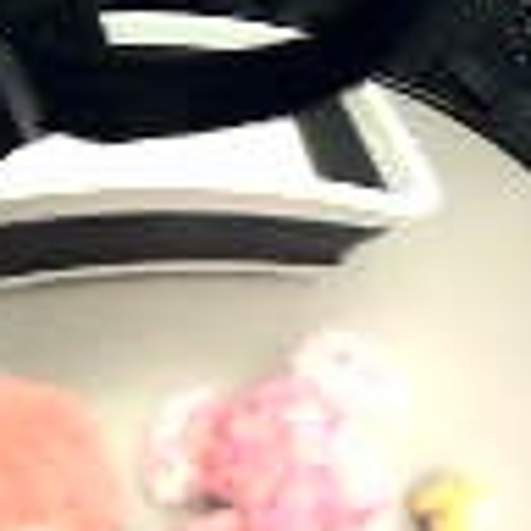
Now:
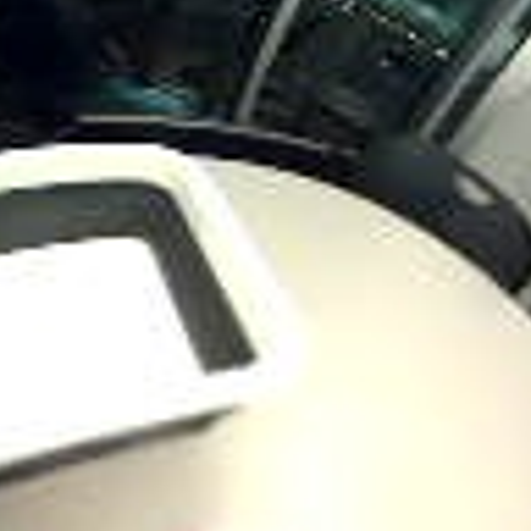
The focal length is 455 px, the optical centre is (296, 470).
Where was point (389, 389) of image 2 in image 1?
[495, 291]
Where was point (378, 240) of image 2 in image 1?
[502, 187]
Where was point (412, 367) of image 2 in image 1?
[518, 282]
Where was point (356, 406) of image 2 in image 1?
[463, 292]
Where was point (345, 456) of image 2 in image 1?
[447, 325]
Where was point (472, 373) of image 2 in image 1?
out of view
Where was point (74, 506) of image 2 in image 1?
[191, 288]
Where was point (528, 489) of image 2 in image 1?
out of view
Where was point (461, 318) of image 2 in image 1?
out of view
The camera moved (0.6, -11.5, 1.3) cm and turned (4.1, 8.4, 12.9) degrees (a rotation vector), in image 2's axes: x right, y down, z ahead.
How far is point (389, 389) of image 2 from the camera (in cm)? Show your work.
In image 1: (495, 291)
Lens distortion: too large to triangulate
Estimated depth ≈ 46.8 cm
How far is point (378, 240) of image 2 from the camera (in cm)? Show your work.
In image 1: (502, 187)
Lens distortion: too large to triangulate
Estimated depth ≈ 60.7 cm
